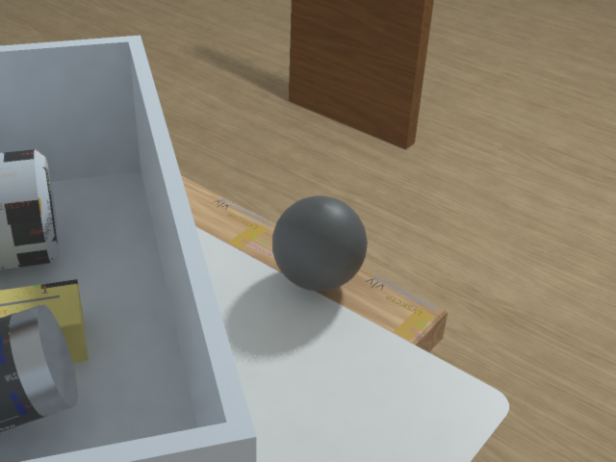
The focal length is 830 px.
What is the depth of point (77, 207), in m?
0.66
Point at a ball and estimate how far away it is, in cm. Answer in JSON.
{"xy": [320, 243], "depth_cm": 54.9}
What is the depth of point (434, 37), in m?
2.78
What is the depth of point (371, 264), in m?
1.80
